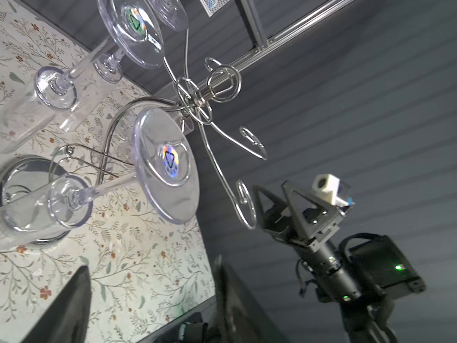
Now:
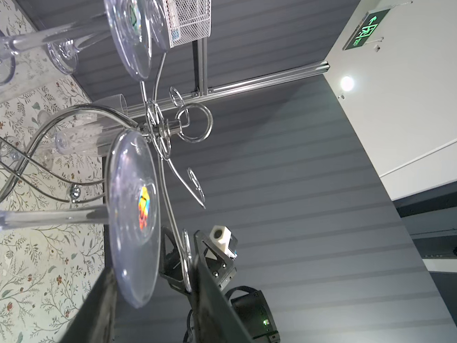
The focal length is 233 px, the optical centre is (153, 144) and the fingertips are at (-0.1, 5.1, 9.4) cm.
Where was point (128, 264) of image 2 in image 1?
[160, 201]
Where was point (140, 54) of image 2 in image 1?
[149, 49]
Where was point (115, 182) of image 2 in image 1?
[135, 147]
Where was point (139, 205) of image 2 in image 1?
[164, 158]
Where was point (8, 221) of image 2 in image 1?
[96, 191]
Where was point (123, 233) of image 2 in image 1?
[151, 181]
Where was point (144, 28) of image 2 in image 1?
[148, 26]
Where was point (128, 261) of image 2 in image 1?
[159, 199]
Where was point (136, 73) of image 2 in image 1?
[150, 65]
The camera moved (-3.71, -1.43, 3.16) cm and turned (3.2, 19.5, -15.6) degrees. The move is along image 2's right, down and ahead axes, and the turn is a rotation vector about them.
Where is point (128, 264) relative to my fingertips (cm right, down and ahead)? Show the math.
In image 1: (160, 201)
Lens distortion: small
Without the rotation = (160, 201) rotated by (-3.2, -19.5, 15.6) degrees = (59, 207)
Shift in x = 59 - 128 = -69 px
Pixels from centre = 59 - 153 = -94 px
Depth = (focal length × move right - pixels from centre × move ahead) / shift = (233 × (-3.71) - (-94) × 3.16) / (-69) = (-864.43 - (-297.04)) / (-69) = -567.39 / (-69) = 8.2 cm
Right of the camera ≈ -0.9 cm
Down from the camera ≈ 4.0 cm
From the fingertips = (right, down, depth) - fingertips = (-0.9, 4.0, 8.2) - (-0.1, 5.1, 9.4) = (-0.8, -1.1, -1.2) cm
Would closing now pinch that exact spot? maybe
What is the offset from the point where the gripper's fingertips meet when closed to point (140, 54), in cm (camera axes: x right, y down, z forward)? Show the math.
In image 1: (149, 49)
Lens distortion: small
Without the rotation = (149, 49) rotated by (-3.2, -19.5, 15.6) degrees = (94, 51)
Shift in x = 94 - 140 = -46 px
Pixels from centre = 94 - 153 = -59 px
Depth = (focal length × move right - pixels from centre × move ahead) / shift = (233 × (-3.71) - (-59) × 3.16) / (-46) = (-864.43 - (-186.44)) / (-46) = -677.99 / (-46) = 14.7 cm
Right of the camera ≈ -0.8 cm
Down from the camera ≈ -5.3 cm
From the fingertips = (right, down, depth) - fingertips = (-0.8, -5.3, 14.7) - (-0.1, 5.1, 9.4) = (-0.7, -10.4, 5.3) cm
Would closing now pinch that exact spot? no
